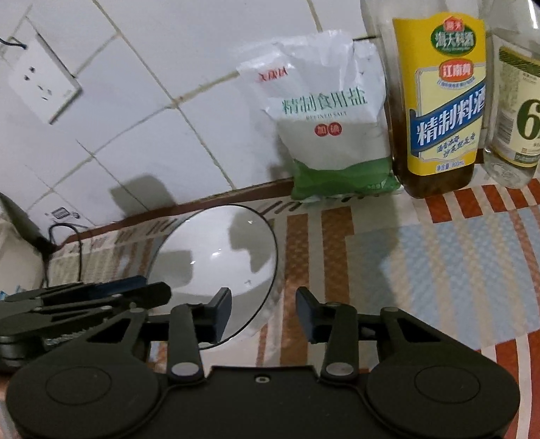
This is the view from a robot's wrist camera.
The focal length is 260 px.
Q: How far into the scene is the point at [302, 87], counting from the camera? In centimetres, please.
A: about 19.2 cm
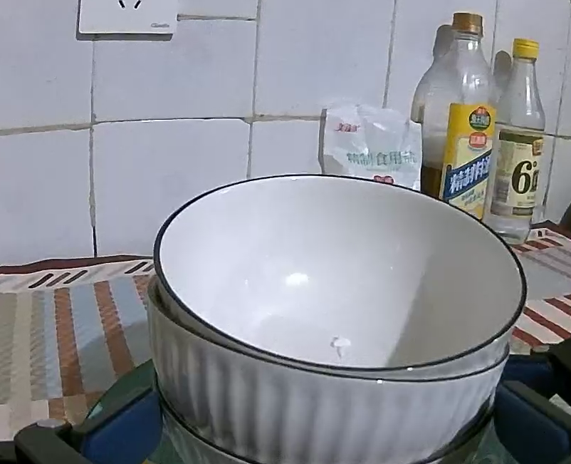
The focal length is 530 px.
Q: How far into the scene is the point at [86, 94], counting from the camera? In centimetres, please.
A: about 42.9 cm
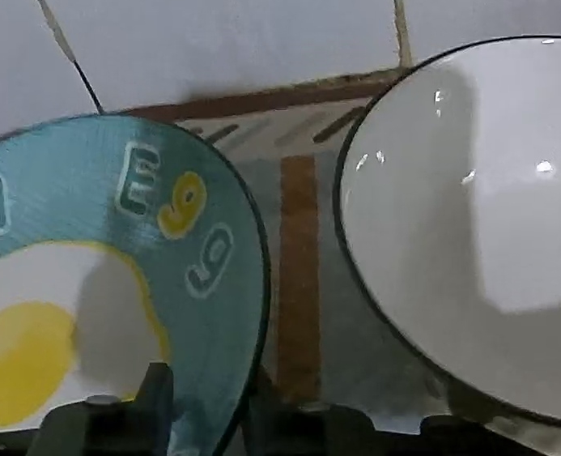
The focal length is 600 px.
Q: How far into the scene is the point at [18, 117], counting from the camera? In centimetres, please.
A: about 29.3 cm
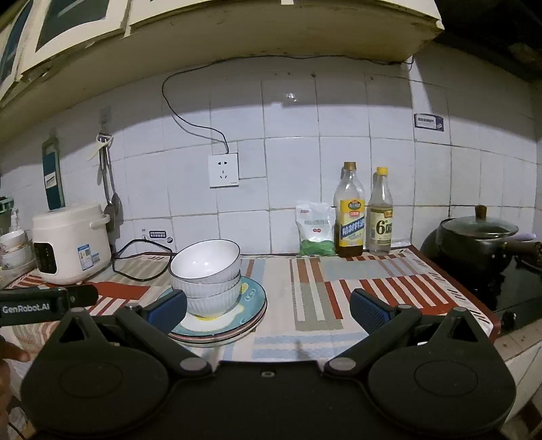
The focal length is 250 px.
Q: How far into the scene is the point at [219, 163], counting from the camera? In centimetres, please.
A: about 68.0 cm
